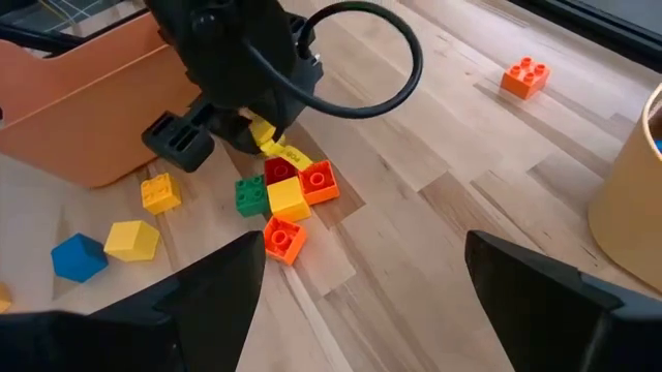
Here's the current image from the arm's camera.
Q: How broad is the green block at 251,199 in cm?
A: The width across the green block at 251,199 works out to 3.2 cm.
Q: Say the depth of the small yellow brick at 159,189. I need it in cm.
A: The estimated depth of the small yellow brick at 159,189 from the camera is 34.1 cm.
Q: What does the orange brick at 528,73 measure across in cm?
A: The orange brick at 528,73 is roughly 3.9 cm across.
